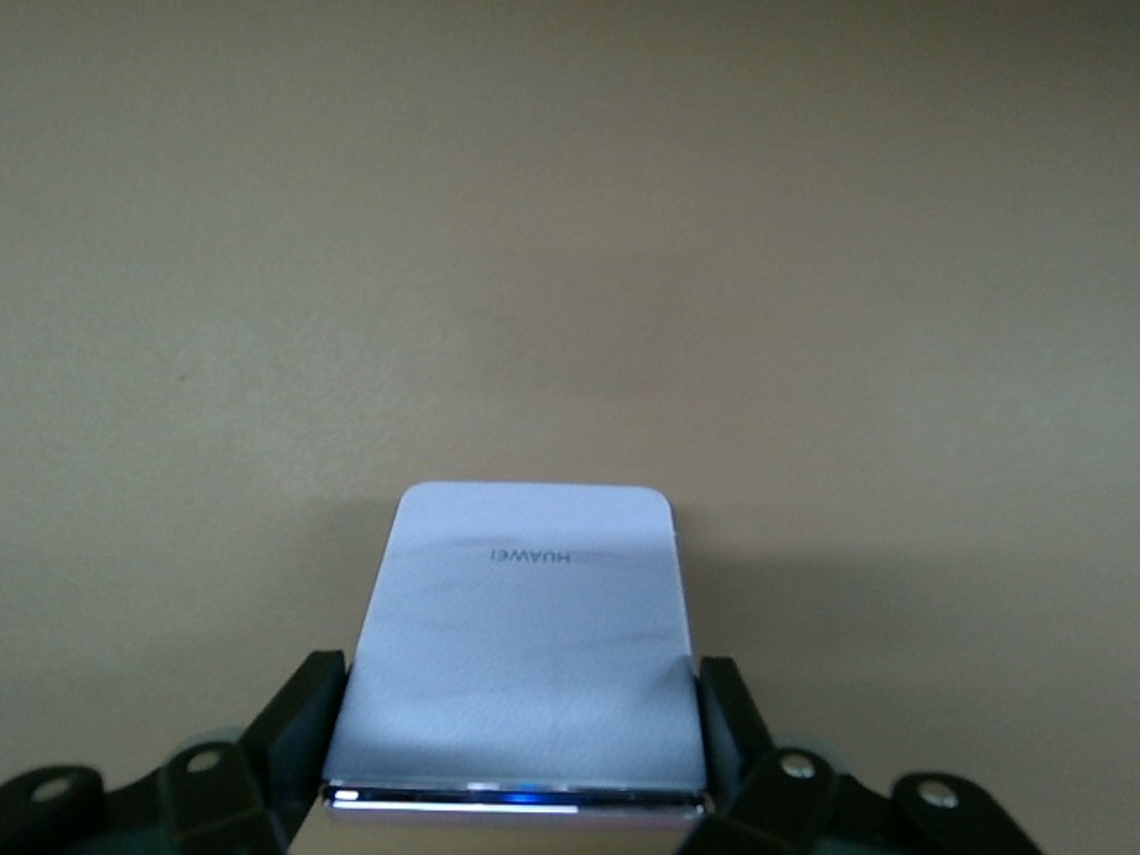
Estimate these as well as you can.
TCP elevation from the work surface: 6.9 centimeters.
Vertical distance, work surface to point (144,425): 0.0 centimeters.
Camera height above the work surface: 23.7 centimeters.
